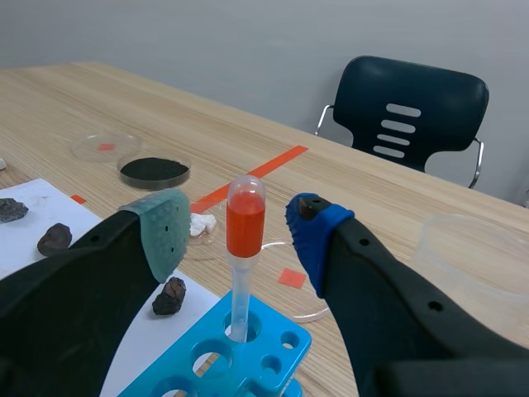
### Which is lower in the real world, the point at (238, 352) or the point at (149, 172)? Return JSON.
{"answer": "point at (149, 172)"}

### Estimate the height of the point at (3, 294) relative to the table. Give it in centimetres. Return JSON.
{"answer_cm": 17.1}

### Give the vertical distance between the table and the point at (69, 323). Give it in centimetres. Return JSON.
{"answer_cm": 16.0}

